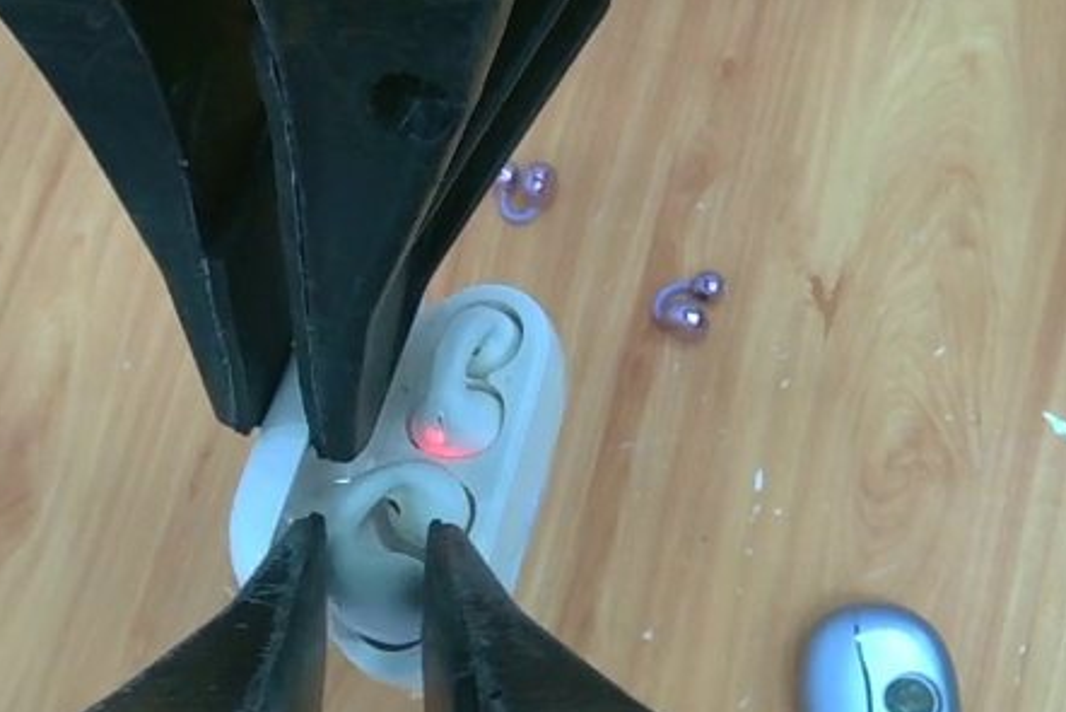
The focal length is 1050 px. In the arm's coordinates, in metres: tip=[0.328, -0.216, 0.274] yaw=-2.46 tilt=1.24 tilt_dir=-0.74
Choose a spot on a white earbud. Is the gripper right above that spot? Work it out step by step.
White earbud: pixel (454, 421)
Spot straight below the gripper: (386, 547)
Offset right in the picture ~ 0.009 m
Offset up in the picture ~ 0.020 m
Picture right, in the arm's axes = (cos(yaw), sin(yaw)) = (cos(-2.46), sin(-2.46)) = (-0.777, -0.630)
Picture up, in the arm's axes = (-sin(yaw), cos(yaw)) = (0.630, -0.777)
Move = offset right * picture right + offset up * picture up = 0.009 * (-0.777, -0.630) + 0.020 * (0.630, -0.777) = (0.006, -0.021) m
New position = tip + move = (0.328, -0.216) + (0.006, -0.021) = (0.334, -0.237) m
Length of the move = sqrt(0.006**2 + (-0.021)**2) = 0.022 m
Lined up (within 0.02 m)? 0.022 >= 0.02, so no
